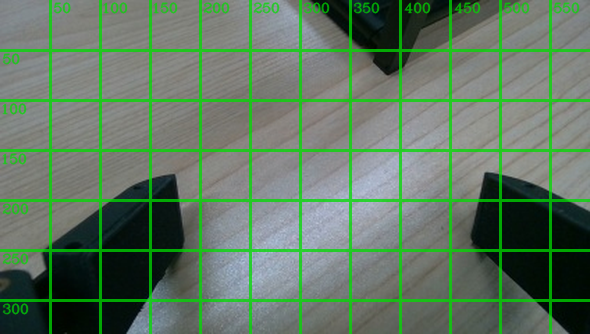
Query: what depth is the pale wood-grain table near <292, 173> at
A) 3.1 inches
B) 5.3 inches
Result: B
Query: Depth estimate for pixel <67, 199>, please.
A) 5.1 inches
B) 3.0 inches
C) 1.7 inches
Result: A
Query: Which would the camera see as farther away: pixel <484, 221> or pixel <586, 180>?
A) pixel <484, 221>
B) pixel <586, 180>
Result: B
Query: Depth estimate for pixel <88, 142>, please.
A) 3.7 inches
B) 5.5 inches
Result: B
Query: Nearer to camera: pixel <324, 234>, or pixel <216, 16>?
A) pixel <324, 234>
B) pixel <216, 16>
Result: A
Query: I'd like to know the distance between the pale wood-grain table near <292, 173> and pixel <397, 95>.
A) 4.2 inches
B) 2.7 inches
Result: B
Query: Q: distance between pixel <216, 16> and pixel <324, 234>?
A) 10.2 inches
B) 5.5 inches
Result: B
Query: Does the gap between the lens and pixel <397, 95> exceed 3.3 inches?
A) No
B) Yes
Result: B
